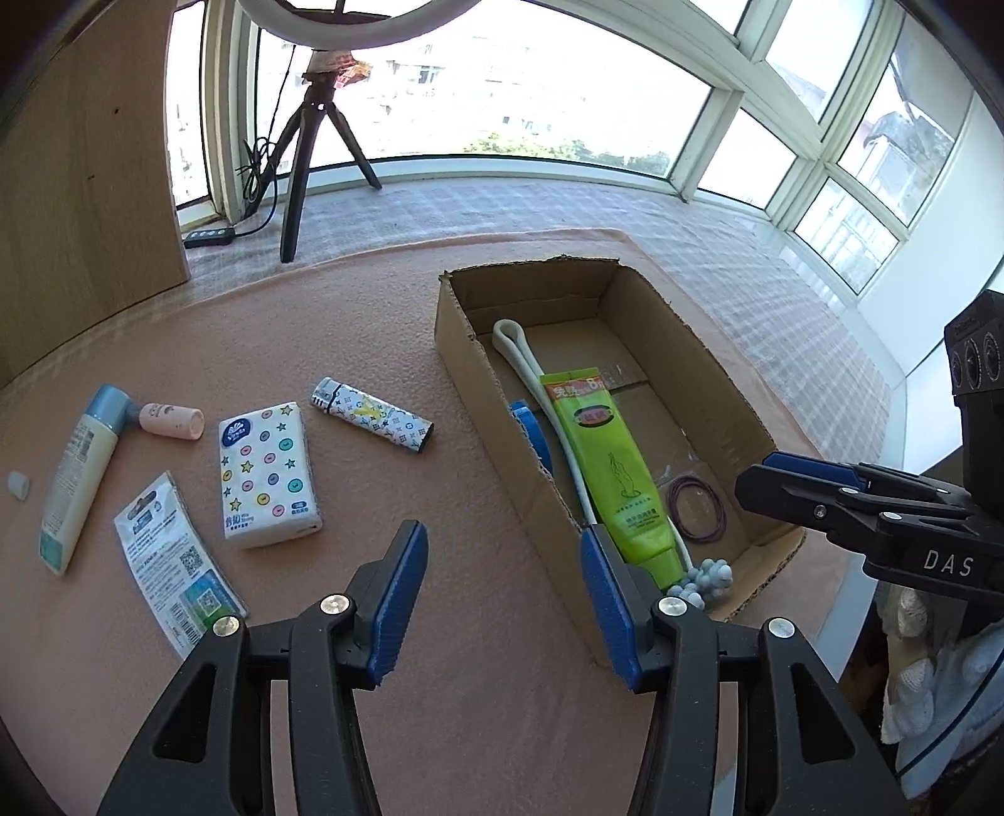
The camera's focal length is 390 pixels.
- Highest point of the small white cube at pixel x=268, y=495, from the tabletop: 0.03 m
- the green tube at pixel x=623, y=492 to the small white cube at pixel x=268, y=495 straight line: 0.20 m
